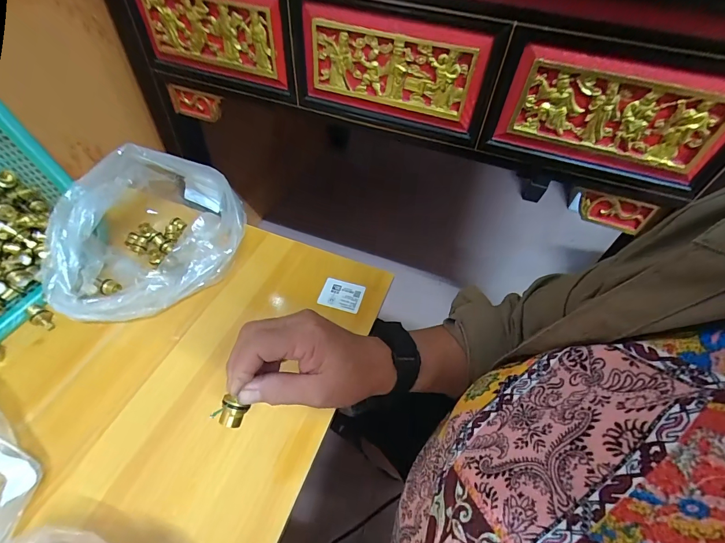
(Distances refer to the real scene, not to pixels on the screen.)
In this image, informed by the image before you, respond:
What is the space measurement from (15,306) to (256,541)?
1.396 ft

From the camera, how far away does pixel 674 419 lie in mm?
153

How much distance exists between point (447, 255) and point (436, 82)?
1255 millimetres

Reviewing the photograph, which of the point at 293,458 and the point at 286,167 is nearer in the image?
the point at 293,458

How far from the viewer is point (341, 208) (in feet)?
4.474

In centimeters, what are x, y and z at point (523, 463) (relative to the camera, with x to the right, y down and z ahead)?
(8.7, 10.4, 19.1)

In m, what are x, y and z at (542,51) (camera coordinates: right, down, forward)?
(0.201, -0.246, 0.395)

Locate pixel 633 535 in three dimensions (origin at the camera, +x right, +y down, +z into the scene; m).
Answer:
(0.111, 0.108, 0.145)

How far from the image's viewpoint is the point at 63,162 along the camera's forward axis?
612mm

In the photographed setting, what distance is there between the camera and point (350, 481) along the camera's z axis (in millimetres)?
783

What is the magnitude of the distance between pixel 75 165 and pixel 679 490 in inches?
33.01

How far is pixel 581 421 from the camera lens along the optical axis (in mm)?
181

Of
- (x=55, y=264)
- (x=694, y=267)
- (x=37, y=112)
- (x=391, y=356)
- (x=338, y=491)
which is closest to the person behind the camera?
(x=694, y=267)

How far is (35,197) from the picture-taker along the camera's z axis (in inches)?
19.25

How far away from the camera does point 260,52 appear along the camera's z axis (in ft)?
1.717

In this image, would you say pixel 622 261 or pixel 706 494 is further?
pixel 622 261

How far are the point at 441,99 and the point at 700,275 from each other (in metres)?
0.396

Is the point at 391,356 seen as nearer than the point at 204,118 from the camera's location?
Yes

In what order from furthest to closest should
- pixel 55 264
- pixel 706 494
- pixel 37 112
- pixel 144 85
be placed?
pixel 144 85 → pixel 37 112 → pixel 55 264 → pixel 706 494

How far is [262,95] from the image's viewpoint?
58.0cm

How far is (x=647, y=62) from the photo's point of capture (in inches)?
15.01

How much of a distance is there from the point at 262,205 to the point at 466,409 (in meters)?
1.003

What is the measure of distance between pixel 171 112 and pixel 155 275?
1.225ft
